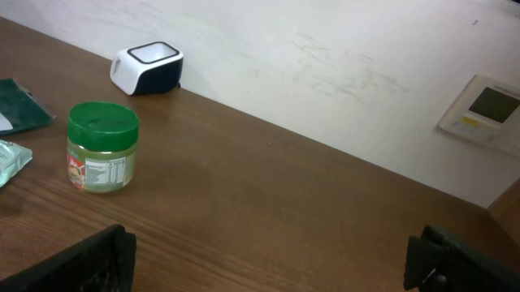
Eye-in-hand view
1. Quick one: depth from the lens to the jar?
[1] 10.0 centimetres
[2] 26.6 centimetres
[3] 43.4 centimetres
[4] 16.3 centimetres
2
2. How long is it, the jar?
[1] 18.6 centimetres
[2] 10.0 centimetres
2
